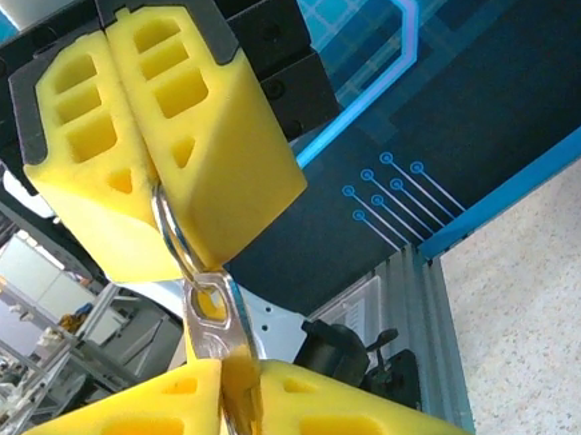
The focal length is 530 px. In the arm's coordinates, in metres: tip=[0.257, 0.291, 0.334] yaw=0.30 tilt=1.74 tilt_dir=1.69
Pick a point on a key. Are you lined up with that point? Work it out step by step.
Key: pixel (210, 316)
Where the gripper would land if lowered vertically: (239, 384)
Error right in the image ≈ 0.006 m (as if seen from straight overhead; perspective puts the point's pixel left of the landing spot)
Error up in the image ≈ 0.002 m
Image right, in the arm's axes = (cos(yaw), sin(yaw)) = (cos(0.30), sin(0.30)) = (0.955, 0.296)
Image up, in the arm's axes = (-sin(yaw), cos(yaw)) = (-0.296, 0.955)
Move = error right · image right + error up · image up = 0.006 · (0.955, 0.296) + 0.002 · (-0.296, 0.955) = (0.005, 0.004) m
Goal = tip + move = (0.257, 0.291) + (0.005, 0.004) = (0.262, 0.295) m
Length of the move = √(0.005² + 0.004²) = 0.006 m
Lined up (within 0.02 m)? 0.006 < 0.02, so yes
